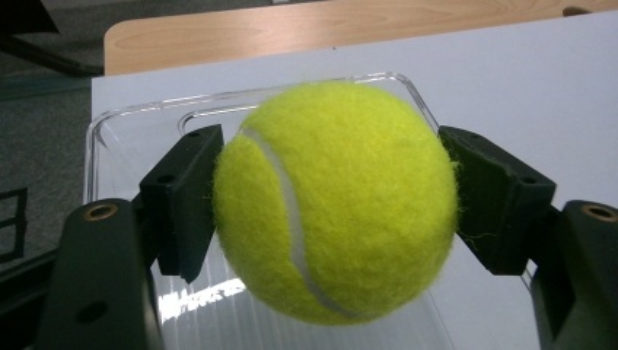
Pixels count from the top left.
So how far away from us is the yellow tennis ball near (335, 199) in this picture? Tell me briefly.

Maybe 71 millimetres.

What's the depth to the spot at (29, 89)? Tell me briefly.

It's 1033 millimetres away.

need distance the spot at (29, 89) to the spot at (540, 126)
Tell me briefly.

About 1374 millimetres, straight-line.

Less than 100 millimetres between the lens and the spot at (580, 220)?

Yes

